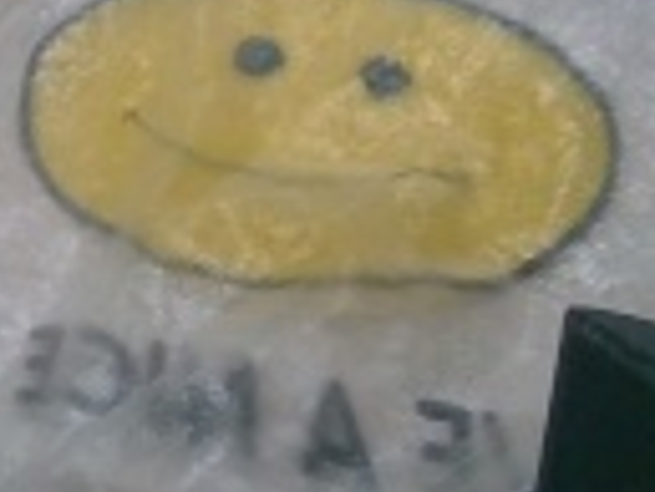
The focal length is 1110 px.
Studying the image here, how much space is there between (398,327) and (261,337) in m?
0.02

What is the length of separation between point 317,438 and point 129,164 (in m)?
0.05

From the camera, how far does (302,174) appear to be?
0.18m

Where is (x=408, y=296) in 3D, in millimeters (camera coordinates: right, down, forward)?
(11, 7, 165)

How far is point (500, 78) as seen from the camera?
0.19m

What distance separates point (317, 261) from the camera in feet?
0.55

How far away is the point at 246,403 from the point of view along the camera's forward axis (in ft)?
0.51

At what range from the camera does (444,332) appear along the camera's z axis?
163mm

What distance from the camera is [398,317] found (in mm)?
163

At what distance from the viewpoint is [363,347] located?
0.16 meters

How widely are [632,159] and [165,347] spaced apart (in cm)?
7.6

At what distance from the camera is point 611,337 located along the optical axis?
9.6 cm

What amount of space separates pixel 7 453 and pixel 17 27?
0.08 m

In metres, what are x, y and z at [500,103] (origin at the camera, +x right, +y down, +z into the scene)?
(0.026, -0.022, 0.186)

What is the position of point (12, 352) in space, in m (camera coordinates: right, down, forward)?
(-0.045, 0.015, 0.156)

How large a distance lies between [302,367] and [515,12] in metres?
0.08

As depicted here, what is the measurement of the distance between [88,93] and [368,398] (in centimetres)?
7.1

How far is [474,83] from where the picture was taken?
0.618 ft
